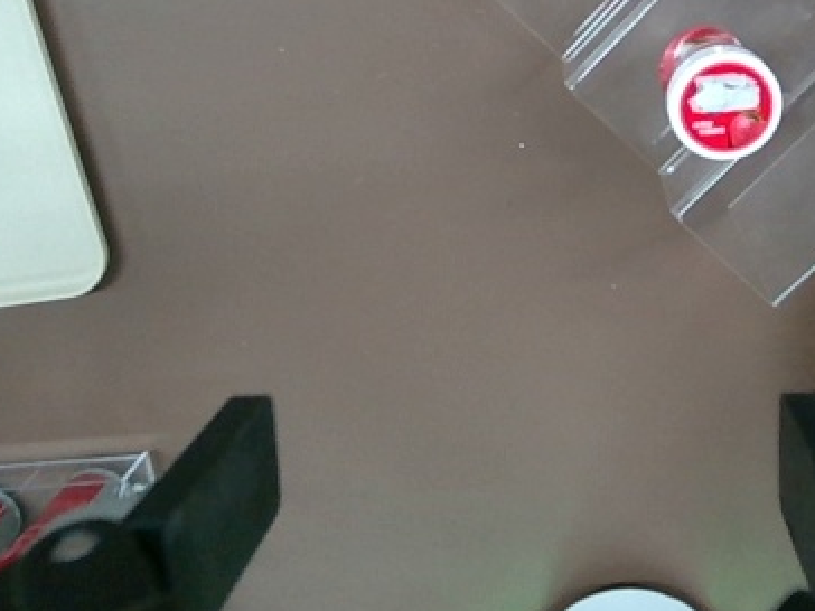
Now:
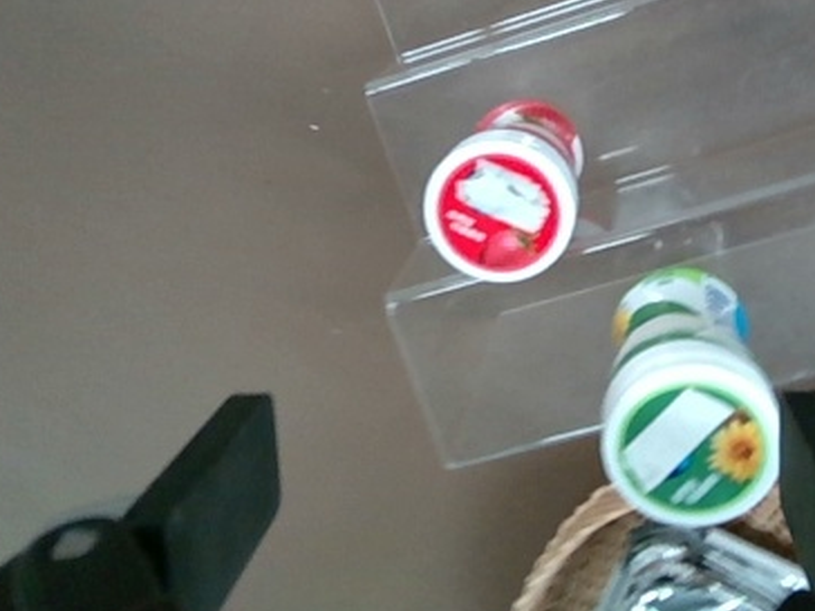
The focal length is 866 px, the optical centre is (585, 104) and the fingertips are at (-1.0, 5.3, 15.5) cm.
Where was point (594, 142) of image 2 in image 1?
[745, 35]
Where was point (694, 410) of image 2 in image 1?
out of view
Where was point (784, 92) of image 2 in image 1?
out of view
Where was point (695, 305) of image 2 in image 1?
out of view
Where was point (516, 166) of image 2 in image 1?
[721, 69]
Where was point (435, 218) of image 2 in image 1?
[686, 133]
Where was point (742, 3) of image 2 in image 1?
out of view
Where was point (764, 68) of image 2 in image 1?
out of view
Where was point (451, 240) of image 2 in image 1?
[704, 143]
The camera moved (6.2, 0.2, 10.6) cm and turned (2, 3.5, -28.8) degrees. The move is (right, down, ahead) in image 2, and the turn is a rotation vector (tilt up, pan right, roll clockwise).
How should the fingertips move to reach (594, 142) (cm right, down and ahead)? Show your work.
Same point in image 1: (745, 35)
Lens distortion: small
Corrected for the turn = (745, 35) rotated by (-2, -3.5, 28.8) degrees = (699, 136)
Parallax in x = 699 - 594 = 105 px
Pixels from centre = 699 - 585 = 114 px
Depth = (focal length × move right - pixels from centre × move ahead) / parallax = (866 × 6.2 - 114 × 10.6) / 105 = (5369.2 - 1208.4) / 105 = 4160.8 / 105 = 39.6 cm
Right of the camera = (x - centre x) × depth / focal length = (594 - 585) × 39.6 / 866 = 0.4 cm
Down from the camera = (y - centre y) × depth / focal length = (142 - 104) × 39.6 / 866 = 1.7 cm
From the fingertips = (right, down, depth) - fingertips = (0.4, 1.7, 39.6) - (-1.0, 5.3, 15.5) = (1.4, -3.6, 24.1) cm
Is that point where the fingertips would close? no
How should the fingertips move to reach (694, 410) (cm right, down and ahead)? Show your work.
Same point in image 1: out of view, so can't triangulate
Estimated depth ≈ 25.4 cm
Right of the camera = (x - centre x) × depth / focal length = (694 - 585) × 25.4 / 866 = 3.2 cm
Down from the camera = (y - centre y) × depth / focal length = (410 - 104) × 25.4 / 866 = 9.0 cm
From the fingertips = (right, down, depth) - fingertips = (3.2, 9.0, 25.4) - (-1.0, 5.3, 15.5) = (4.2, 3.7, 9.9) cm
Is that point where the fingertips would close? no
